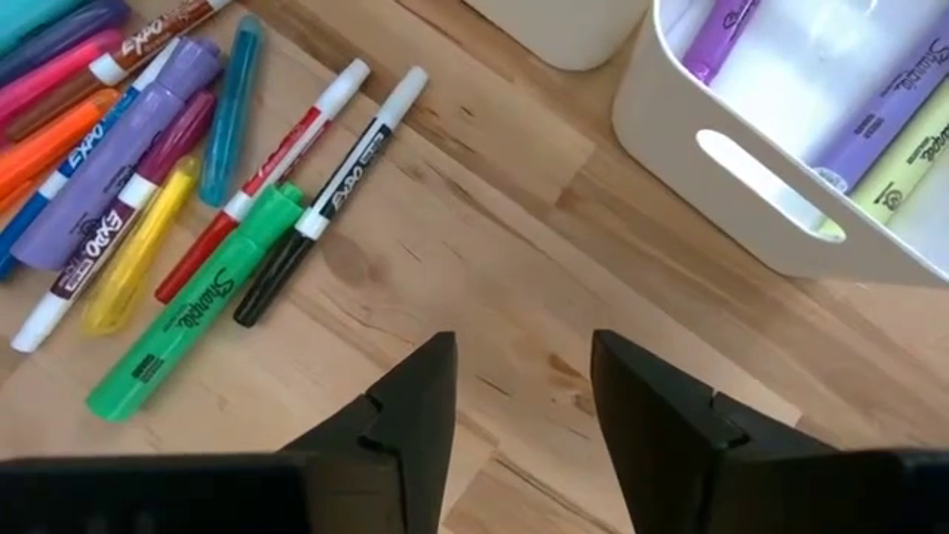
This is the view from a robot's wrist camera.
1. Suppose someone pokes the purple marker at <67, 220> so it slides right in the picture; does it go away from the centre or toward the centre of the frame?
Toward the centre
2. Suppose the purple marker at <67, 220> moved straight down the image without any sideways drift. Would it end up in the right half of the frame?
No
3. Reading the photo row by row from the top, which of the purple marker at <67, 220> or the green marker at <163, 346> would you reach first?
The purple marker
